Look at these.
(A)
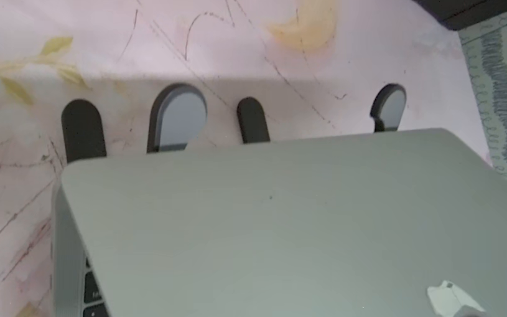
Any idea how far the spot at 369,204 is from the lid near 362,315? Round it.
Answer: Around 7 cm, point to point.
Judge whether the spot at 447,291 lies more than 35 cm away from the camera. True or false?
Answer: false
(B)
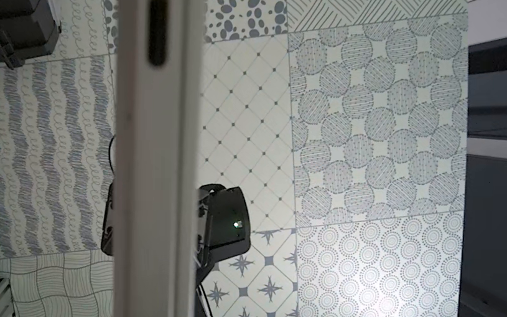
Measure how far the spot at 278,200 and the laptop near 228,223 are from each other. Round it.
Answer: Somewhere around 39 cm.
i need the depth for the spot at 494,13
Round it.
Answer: Approximately 235 cm.
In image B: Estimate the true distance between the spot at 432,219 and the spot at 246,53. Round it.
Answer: About 48 cm, straight-line.
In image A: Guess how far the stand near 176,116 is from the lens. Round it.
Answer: Somewhere near 19 cm.
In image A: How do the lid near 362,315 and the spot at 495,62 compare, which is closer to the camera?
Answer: Should be the lid near 362,315.
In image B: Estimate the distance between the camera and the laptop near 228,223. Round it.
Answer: That's 48 cm.
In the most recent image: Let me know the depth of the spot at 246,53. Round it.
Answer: I'd estimate 82 cm.
